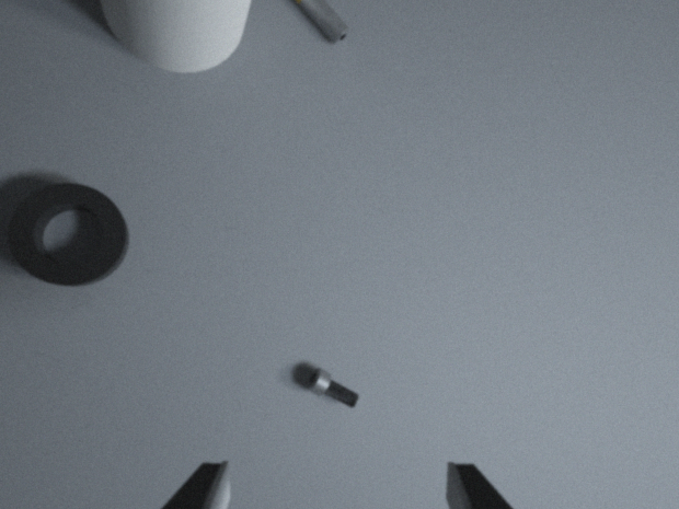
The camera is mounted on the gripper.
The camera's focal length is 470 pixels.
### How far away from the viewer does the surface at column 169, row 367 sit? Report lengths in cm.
27.0 centimeters.

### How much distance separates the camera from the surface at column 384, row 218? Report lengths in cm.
32.5 centimeters.

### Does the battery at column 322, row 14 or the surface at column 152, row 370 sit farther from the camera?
The battery at column 322, row 14.

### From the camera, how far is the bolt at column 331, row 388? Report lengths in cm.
28.8 centimeters.

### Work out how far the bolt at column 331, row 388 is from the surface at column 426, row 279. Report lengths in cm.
10.3 centimeters.

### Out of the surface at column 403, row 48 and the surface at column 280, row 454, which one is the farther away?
The surface at column 403, row 48.

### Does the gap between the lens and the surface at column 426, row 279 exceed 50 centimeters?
No.

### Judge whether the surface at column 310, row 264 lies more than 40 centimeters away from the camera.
No.

